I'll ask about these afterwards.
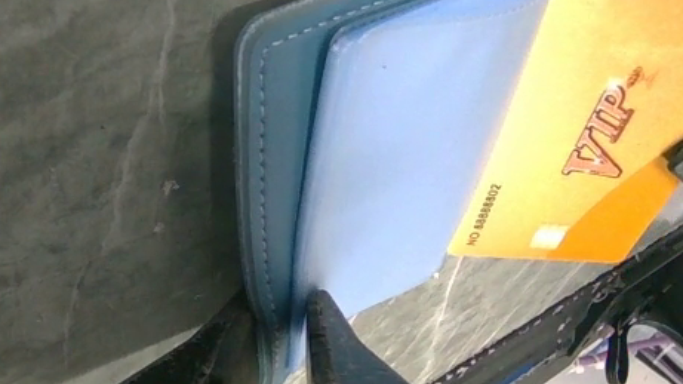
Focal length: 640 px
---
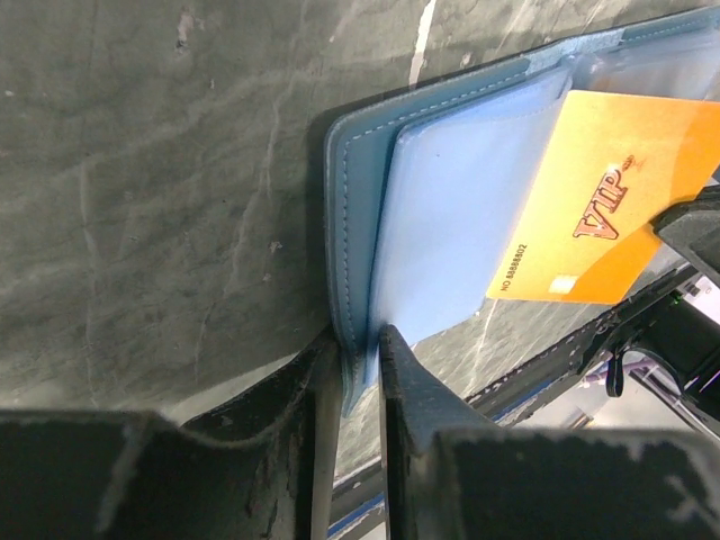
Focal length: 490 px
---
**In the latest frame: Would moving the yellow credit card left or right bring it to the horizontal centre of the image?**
left

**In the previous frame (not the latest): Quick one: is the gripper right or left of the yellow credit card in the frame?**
left

